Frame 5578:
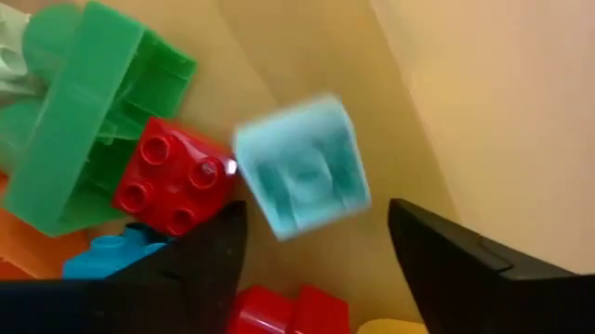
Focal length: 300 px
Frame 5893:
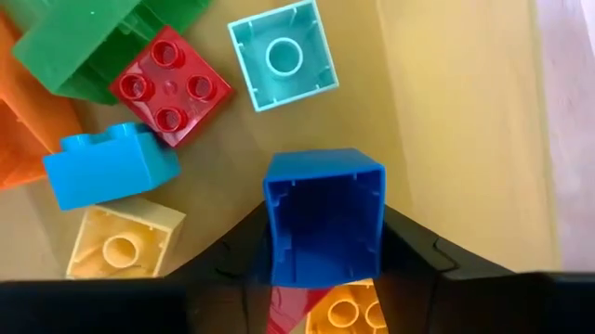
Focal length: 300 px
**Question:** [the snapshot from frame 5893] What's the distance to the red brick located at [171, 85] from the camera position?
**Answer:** Depth: 10.6 cm.

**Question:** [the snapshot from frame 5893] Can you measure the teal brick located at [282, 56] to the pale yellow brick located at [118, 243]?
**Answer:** Around 9.3 cm.

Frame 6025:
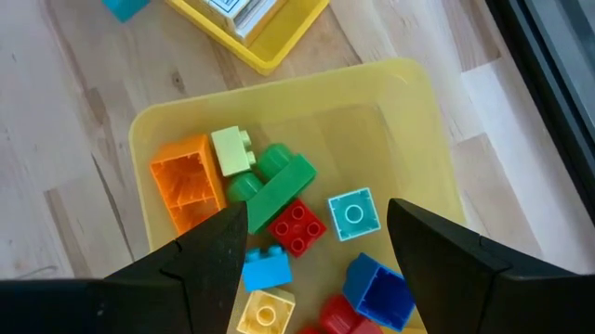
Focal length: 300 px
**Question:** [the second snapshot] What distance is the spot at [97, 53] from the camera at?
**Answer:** Roughly 10.0 cm from the viewpoint.

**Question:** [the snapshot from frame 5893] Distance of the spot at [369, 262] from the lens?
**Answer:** Approximately 8.6 cm.

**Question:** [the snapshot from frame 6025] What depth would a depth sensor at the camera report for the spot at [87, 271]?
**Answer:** Depth: 23.0 cm.

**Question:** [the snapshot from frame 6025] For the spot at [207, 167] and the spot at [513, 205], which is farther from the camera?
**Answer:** The spot at [513, 205] is deeper.

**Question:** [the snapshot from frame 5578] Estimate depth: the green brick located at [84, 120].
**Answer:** The camera is 8.2 cm from the green brick located at [84, 120].

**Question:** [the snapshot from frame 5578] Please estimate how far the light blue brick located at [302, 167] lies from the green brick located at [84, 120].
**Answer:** Close to 6.1 cm.

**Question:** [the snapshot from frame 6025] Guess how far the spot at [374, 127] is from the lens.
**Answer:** It's about 25.2 cm away.

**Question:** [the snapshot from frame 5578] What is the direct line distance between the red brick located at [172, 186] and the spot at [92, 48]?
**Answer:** It's about 4.3 cm.

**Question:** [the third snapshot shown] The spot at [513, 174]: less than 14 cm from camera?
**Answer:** No

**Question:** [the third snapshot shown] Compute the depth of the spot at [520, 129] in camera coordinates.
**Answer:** Approximately 26.0 cm.

